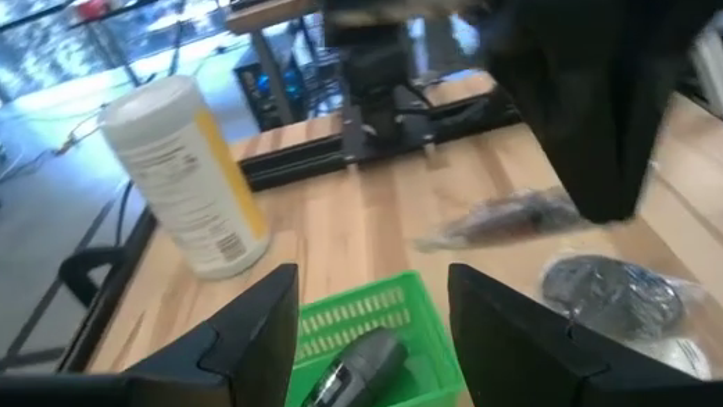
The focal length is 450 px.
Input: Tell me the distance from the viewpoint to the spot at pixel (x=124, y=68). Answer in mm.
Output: About 4301 millimetres.
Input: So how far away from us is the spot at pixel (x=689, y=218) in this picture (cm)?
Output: 41.6 centimetres.
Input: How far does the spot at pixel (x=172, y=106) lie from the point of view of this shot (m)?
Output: Roughly 0.412 metres from the viewpoint.
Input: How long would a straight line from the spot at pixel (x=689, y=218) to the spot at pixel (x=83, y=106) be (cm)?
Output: Somewhere around 485.9 centimetres.
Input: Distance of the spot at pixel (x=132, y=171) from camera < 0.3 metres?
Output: No.
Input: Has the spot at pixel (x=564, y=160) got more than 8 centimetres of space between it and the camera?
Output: Yes.
